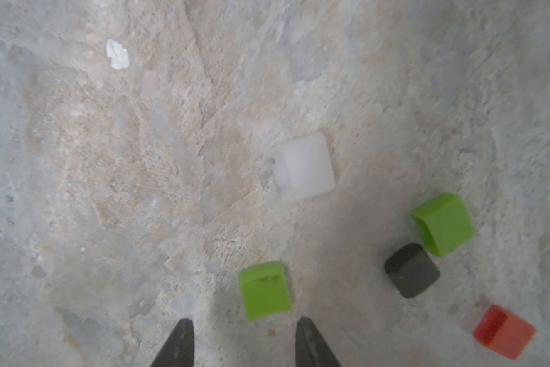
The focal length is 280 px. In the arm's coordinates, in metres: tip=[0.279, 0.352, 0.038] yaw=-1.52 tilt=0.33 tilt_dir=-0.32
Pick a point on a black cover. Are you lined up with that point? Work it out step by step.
Black cover: at (412, 270)
Spot straight below the gripper: (240, 304)
Offset right in the picture ≈ 0.069 m
Offset up in the picture ≈ 0.012 m
Picture right, in the arm's axes = (cos(yaw), sin(yaw)) = (cos(-1.52), sin(-1.52)) = (0.051, -0.999)
Picture up, in the arm's axes = (-sin(yaw), cos(yaw)) = (0.999, 0.051)
Move = offset right × picture right + offset up × picture up = 0.069 × (0.051, -0.999) + 0.012 × (0.999, 0.051) = (0.016, -0.068) m
Goal = tip + move = (0.279, 0.352) + (0.016, -0.068) = (0.295, 0.284) m
Length of the move = √(0.016² + (-0.068)²) = 0.070 m
Lined up (within 0.02 m)? 0.070 ≥ 0.02, so no
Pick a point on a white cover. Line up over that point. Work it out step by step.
White cover: at (305, 168)
Spot straight below the gripper: (240, 304)
Offset right in the picture ≈ 0.024 m
Offset up in the picture ≈ 0.050 m
Picture right, in the arm's axes = (cos(yaw), sin(yaw)) = (cos(-1.52), sin(-1.52)) = (0.051, -0.999)
Picture up, in the arm's axes = (-sin(yaw), cos(yaw)) = (0.999, 0.051)
Move = offset right × picture right + offset up × picture up = 0.024 × (0.051, -0.999) + 0.050 × (0.999, 0.051) = (0.051, -0.021) m
Goal = tip + move = (0.279, 0.352) + (0.051, -0.021) = (0.330, 0.331) m
Length of the move = √(0.051² + (-0.021)²) = 0.055 m
Already lined up (within 0.02 m)? 0.055 ≥ 0.02, so no
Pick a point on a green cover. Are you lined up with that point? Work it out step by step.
Green cover: at (263, 291)
Spot straight below the gripper: (240, 304)
Offset right in the picture ≈ 0.008 m
Offset up in the picture ≈ 0.006 m
Picture right, in the arm's axes = (cos(yaw), sin(yaw)) = (cos(-1.52), sin(-1.52)) = (0.051, -0.999)
Picture up, in the arm's axes = (-sin(yaw), cos(yaw)) = (0.999, 0.051)
Move = offset right × picture right + offset up × picture up = 0.008 × (0.051, -0.999) + 0.006 × (0.999, 0.051) = (0.006, -0.008) m
Goal = tip + move = (0.279, 0.352) + (0.006, -0.008) = (0.285, 0.344) m
Length of the move = √(0.006² + (-0.008)²) = 0.010 m
Lined up (within 0.02 m)? 0.010 < 0.02, so yes
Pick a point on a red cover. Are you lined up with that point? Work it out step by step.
Red cover: at (504, 331)
Spot straight below the gripper: (240, 304)
Offset right in the picture ≈ 0.114 m
Offset up in the picture ≈ -0.017 m
Picture right, in the arm's axes = (cos(yaw), sin(yaw)) = (cos(-1.52), sin(-1.52)) = (0.051, -0.999)
Picture up, in the arm's axes = (-sin(yaw), cos(yaw)) = (0.999, 0.051)
Move = offset right × picture right + offset up × picture up = 0.114 × (0.051, -0.999) + (-0.017) × (0.999, 0.051) = (-0.011, -0.115) m
Goal = tip + move = (0.279, 0.352) + (-0.011, -0.115) = (0.268, 0.237) m
Length of the move = √((-0.011)² + (-0.115)²) = 0.116 m
Lined up (within 0.02 m)? 0.116 ≥ 0.02, so no
